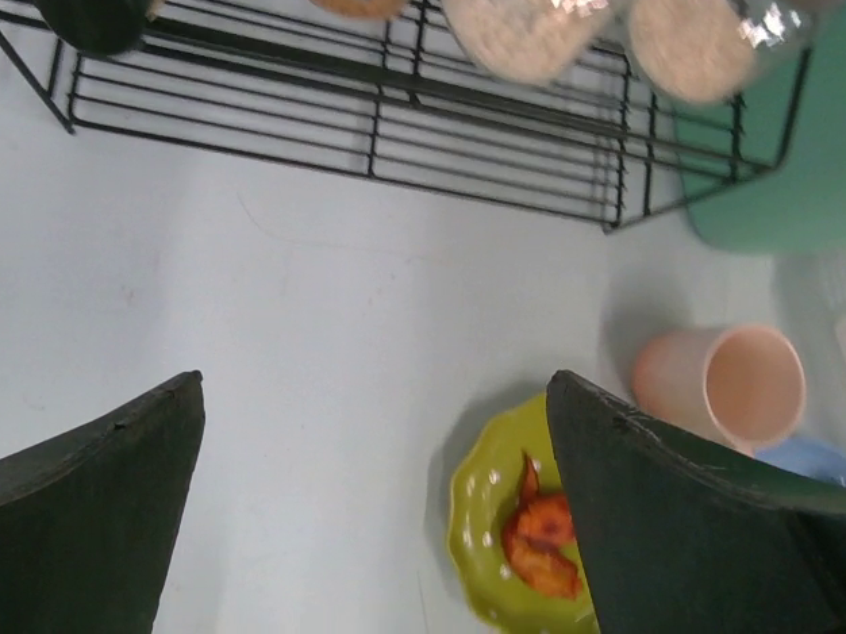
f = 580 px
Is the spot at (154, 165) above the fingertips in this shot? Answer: Yes.
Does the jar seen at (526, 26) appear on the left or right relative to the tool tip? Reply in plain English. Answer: To grasp the jar seen at (526, 26), the jaws have to slide right.
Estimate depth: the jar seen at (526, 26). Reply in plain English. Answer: Relative to the camera, the jar seen at (526, 26) sits at a depth of 27.2 centimetres.
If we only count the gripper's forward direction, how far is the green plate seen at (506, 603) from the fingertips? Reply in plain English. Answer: The axial distance from the jaws to the green plate seen at (506, 603) is 3.1 centimetres.
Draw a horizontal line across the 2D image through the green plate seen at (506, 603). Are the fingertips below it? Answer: No.
